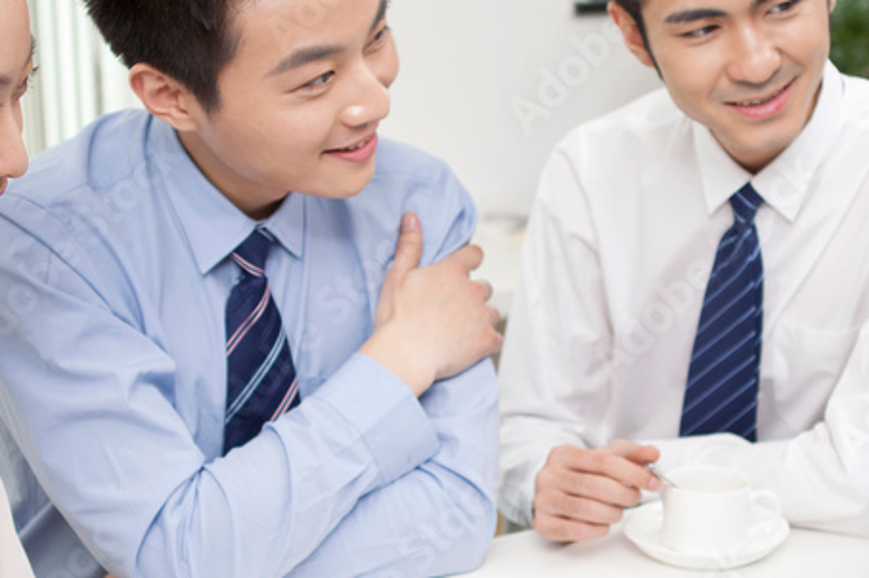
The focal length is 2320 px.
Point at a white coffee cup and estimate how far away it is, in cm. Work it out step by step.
Position in the image: (711, 510)
Endpoints: (663, 515), (779, 502)
Size in the image = √((779 − 663)² + (515 − 502)²) = 117 px
Real size ≈ 8.1 cm
Distance from the camera = focal length × real size / size in the image = 2320 × 8.1 / 117 = 160.6 cm
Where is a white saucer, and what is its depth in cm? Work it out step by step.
Position in the image: (734, 557)
Endpoints: (623, 533), (785, 540)
Size in the image = √((785 − 623)² + (540 − 533)²) = 162 px
Real size ≈ 11.5 cm
Distance from the camera = focal length × real size / size in the image = 2320 × 11.5 / 162 = 164.7 cm
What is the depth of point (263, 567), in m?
1.553
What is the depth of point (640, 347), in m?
2.051
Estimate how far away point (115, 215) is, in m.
1.687
